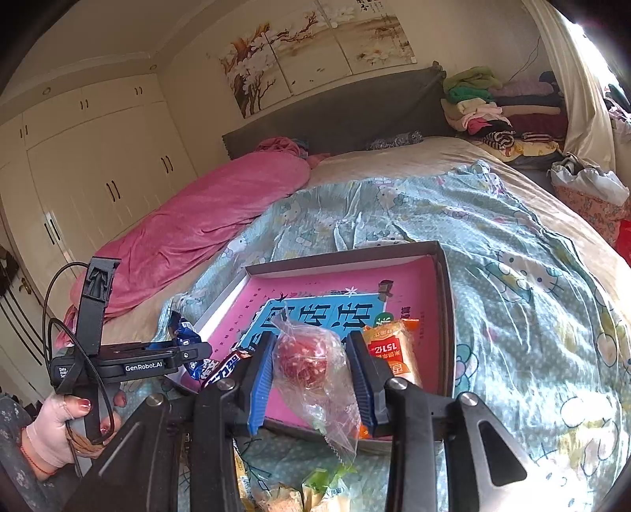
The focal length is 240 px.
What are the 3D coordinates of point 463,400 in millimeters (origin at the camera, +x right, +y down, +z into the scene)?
(50, 42, 61)

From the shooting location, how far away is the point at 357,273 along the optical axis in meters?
0.31

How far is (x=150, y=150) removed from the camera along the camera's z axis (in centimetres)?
200.8

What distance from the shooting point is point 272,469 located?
0.463ft

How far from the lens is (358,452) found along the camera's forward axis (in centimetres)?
13.8

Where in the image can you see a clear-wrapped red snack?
(306,358)

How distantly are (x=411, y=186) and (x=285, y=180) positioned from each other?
595 millimetres

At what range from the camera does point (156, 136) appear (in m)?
2.06

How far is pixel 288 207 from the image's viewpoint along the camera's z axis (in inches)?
26.96

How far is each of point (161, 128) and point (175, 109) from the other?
1.093 ft

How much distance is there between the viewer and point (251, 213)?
2.689 feet

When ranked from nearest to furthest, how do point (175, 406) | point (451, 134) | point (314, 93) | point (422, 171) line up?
point (175, 406)
point (422, 171)
point (451, 134)
point (314, 93)

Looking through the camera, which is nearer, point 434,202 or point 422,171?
point 434,202

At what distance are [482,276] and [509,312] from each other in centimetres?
6.1

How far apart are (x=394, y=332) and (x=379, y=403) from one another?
0.383ft

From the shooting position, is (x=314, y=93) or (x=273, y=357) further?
(x=314, y=93)

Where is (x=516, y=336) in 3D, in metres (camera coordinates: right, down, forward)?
(0.174, 0.053, 0.148)

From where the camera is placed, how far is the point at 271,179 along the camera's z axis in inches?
35.78
